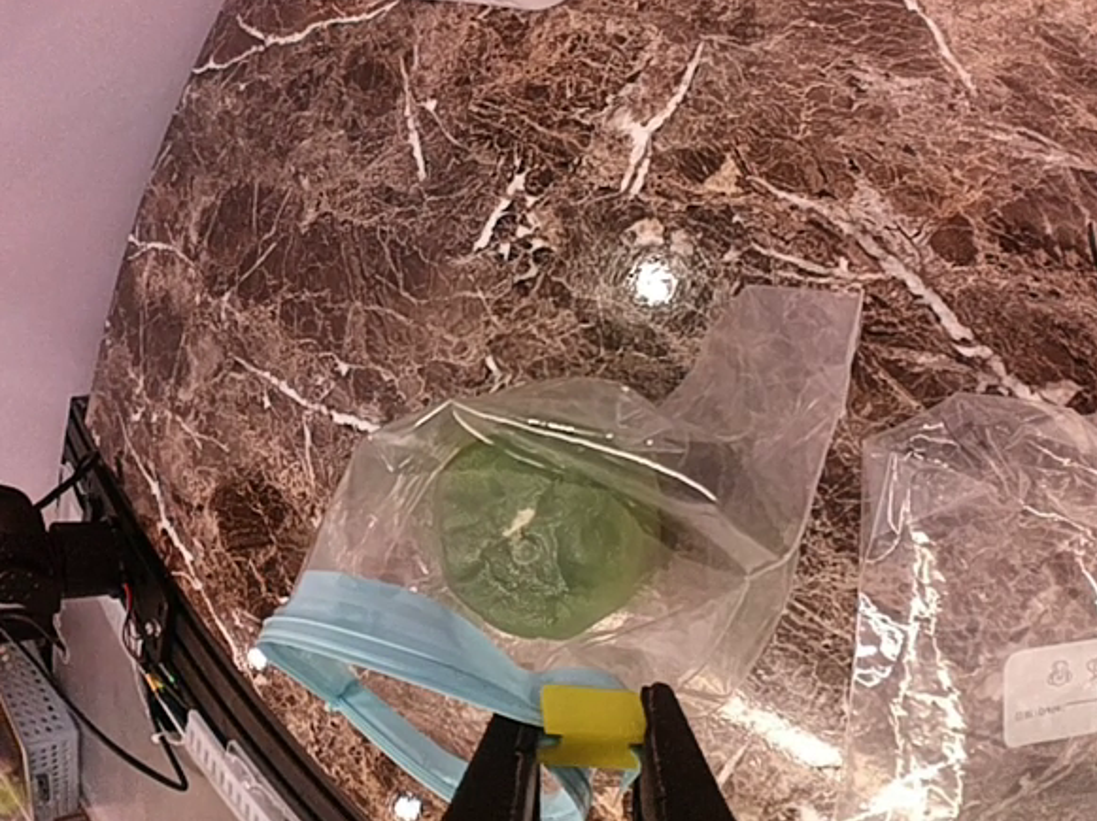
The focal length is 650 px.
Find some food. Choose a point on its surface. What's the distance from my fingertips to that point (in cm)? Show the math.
Where the fingertips would meet: pixel (589, 712), depth ≈ 9.4 cm
Food: pixel (548, 552), depth ≈ 17.2 cm
Forward = object depth - fingertip depth = 17.2 - 9.4 = 7.8 cm
Right of the fingertips ≈ -1.1 cm
Down from the fingertips ≈ -0.6 cm
Total distance = √(forward² + right² + down²) = √(7.8² + (-1.1)² + (-0.6)²) = 7.9 cm
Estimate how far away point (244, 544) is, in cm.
34.5
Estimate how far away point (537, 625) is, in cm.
17.1
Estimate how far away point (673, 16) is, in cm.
23.8
